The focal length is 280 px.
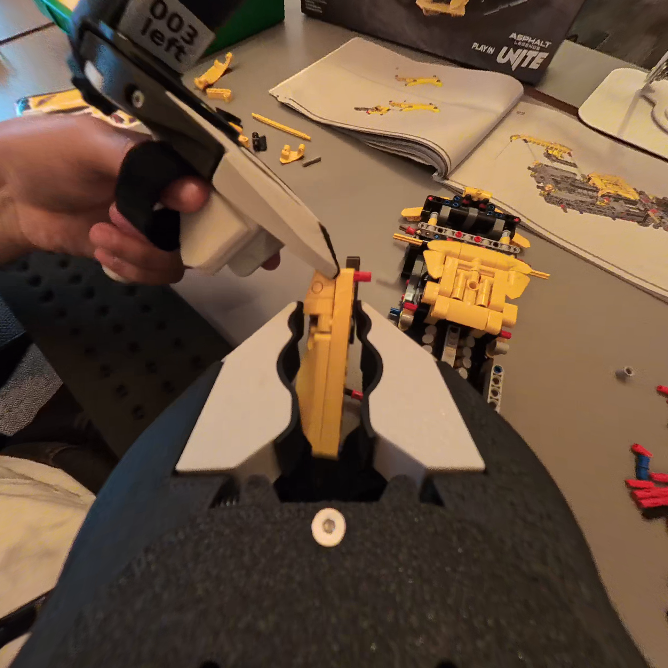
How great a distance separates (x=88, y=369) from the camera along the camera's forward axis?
200 millimetres

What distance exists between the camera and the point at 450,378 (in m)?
0.087

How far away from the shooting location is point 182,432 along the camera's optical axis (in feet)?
0.233

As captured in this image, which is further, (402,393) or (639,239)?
(639,239)

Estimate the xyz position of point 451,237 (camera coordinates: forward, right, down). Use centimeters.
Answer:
(24.6, 10.3, -8.4)

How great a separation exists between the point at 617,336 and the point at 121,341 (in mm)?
399

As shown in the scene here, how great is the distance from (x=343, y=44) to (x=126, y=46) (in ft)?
1.455

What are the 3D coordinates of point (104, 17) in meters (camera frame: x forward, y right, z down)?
(0.136, -0.111, -0.154)

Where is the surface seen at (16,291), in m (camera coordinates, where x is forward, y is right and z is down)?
(0.224, -0.254, -0.034)

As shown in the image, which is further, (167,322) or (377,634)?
(167,322)

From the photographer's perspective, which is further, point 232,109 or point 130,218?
point 232,109

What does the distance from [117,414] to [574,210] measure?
0.446 metres

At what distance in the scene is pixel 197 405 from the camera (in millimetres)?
78

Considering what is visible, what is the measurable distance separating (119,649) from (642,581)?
27.8 cm

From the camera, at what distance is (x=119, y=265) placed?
0.167m

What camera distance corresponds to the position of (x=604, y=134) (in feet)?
1.129

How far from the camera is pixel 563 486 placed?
192mm

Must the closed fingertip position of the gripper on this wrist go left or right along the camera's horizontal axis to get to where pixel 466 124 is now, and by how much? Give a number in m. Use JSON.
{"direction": "right", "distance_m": 0.150}

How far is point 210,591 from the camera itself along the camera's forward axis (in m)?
0.042

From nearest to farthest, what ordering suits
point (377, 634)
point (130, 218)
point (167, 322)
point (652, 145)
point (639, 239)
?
point (377, 634) → point (130, 218) → point (167, 322) → point (639, 239) → point (652, 145)

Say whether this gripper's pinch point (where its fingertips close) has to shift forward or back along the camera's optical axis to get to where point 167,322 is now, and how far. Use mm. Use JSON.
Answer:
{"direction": "forward", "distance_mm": 64}

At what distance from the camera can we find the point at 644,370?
0.738 feet

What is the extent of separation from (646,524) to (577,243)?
0.234 m

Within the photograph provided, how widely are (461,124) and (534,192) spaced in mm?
111

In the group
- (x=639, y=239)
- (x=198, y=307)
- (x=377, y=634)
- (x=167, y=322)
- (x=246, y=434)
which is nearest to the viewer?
(x=377, y=634)

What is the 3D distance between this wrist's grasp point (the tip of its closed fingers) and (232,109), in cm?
36.1

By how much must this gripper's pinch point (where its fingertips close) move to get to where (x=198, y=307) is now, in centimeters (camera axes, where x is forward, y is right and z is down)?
(9.3, -11.8, -0.8)
